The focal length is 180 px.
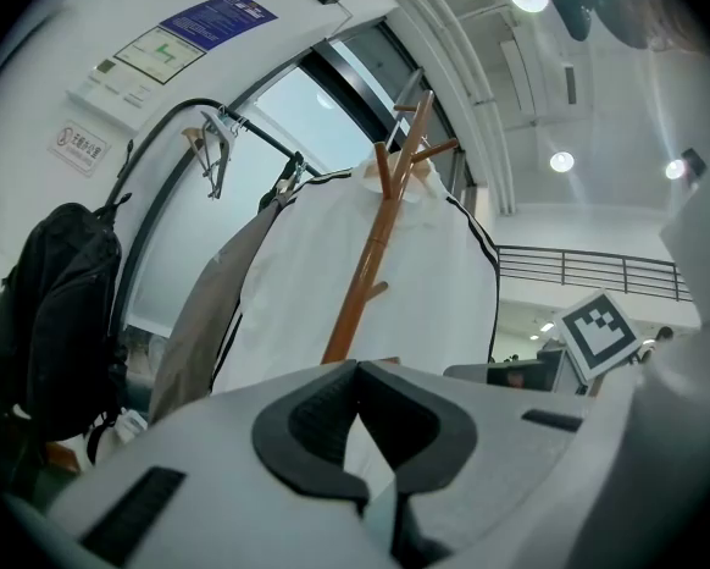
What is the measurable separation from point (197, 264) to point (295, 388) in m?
0.948

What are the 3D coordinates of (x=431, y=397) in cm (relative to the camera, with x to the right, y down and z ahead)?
(3.1, 4.7, 6.7)

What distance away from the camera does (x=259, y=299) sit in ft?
1.076

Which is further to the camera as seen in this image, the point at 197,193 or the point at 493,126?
the point at 493,126

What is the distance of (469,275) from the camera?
11.42 inches

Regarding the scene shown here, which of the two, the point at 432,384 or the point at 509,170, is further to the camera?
the point at 509,170

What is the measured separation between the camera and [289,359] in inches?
12.15

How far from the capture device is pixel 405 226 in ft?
1.116

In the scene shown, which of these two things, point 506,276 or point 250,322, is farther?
point 506,276

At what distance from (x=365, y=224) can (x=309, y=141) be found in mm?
1077

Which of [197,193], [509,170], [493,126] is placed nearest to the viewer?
[197,193]

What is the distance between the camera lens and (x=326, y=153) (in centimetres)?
107.8

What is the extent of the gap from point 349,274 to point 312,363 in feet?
0.546

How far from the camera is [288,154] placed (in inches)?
21.70

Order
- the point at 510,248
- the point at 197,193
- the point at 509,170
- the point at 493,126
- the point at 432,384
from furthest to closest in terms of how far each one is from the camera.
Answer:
the point at 510,248, the point at 509,170, the point at 493,126, the point at 197,193, the point at 432,384

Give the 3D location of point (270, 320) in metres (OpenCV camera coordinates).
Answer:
(-0.156, 0.068, 0.322)

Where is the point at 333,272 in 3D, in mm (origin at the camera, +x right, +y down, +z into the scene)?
(-38, -20, 323)

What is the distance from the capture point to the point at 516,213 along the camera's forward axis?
11.811 ft

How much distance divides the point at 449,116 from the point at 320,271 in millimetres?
3805

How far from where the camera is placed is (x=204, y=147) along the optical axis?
0.319 meters

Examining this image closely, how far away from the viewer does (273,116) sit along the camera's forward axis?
0.785 meters

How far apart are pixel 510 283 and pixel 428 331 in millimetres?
4497

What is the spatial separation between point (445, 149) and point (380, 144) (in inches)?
6.01
